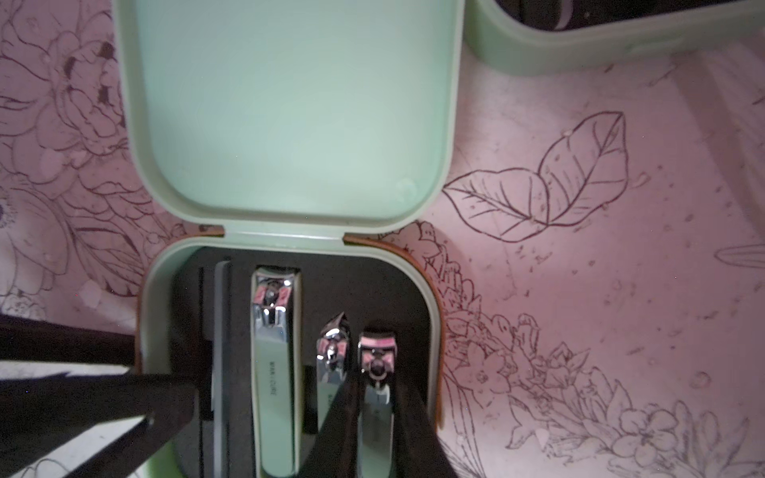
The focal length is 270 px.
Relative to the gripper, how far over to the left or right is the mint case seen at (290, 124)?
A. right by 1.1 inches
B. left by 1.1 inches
B.

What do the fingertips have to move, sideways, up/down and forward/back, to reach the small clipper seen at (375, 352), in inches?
Left by 0.0 inches / up by 0.5 inches / forward by 0.1 inches

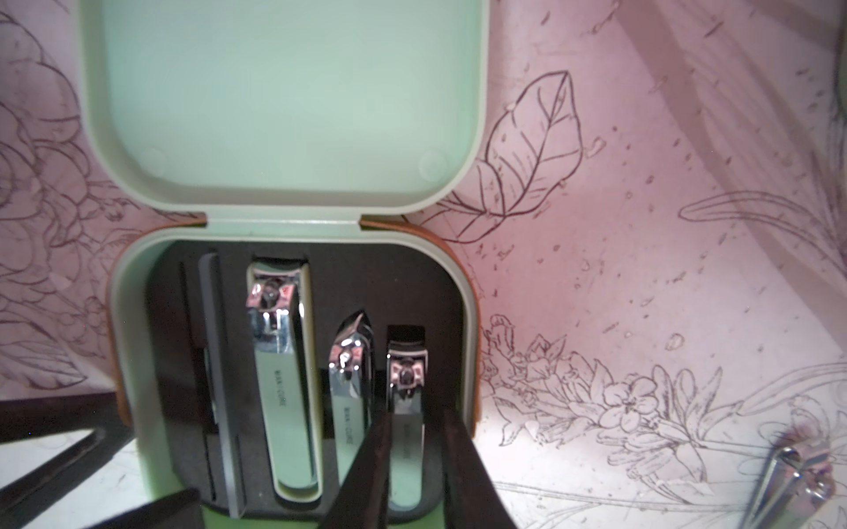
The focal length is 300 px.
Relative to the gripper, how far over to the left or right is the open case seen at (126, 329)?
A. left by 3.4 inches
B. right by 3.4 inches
A.

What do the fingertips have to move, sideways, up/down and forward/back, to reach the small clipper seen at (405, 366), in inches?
Left by 0.2 inches / up by 0.7 inches / forward by 0.2 inches

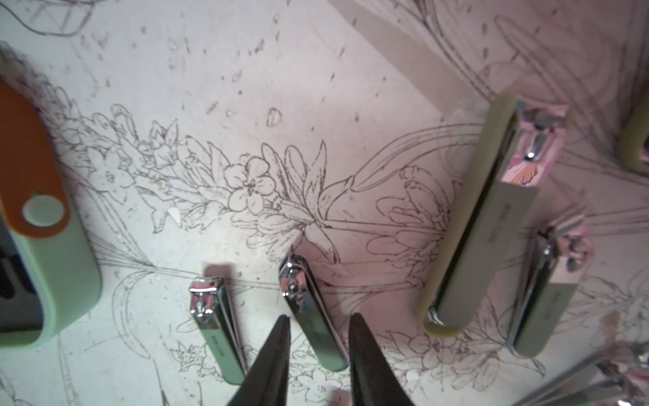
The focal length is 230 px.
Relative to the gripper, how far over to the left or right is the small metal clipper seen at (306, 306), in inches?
Left by 0.2 inches

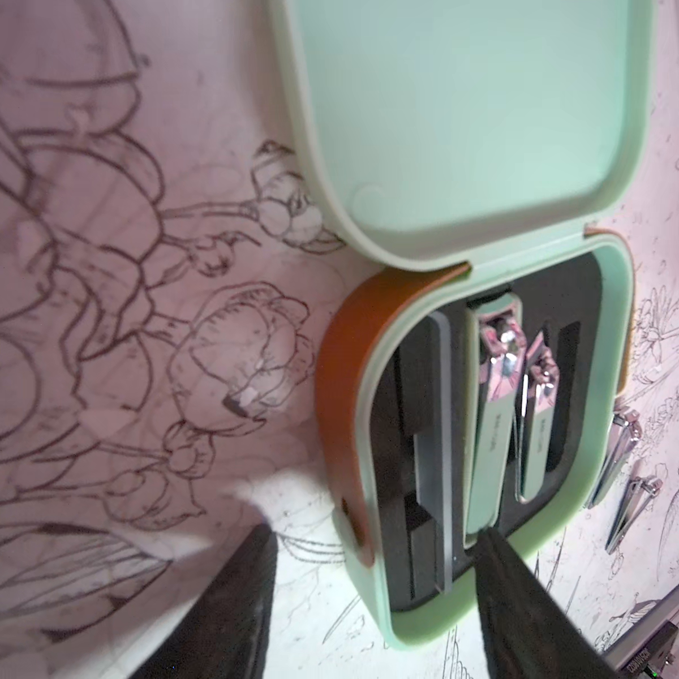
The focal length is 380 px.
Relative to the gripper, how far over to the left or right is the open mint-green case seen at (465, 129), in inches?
Right by 0.7 inches

